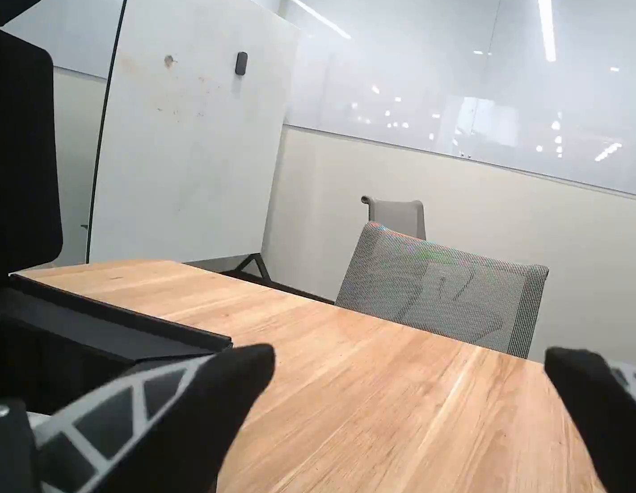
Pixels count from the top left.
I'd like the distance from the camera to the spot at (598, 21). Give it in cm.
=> 201.8 centimetres
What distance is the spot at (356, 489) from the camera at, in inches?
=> 15.9 inches
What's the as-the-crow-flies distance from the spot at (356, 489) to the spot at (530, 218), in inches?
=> 88.5 inches
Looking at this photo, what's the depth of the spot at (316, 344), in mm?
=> 727 millimetres
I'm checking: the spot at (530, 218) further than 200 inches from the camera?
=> nope
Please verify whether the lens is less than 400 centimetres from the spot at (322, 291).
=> yep
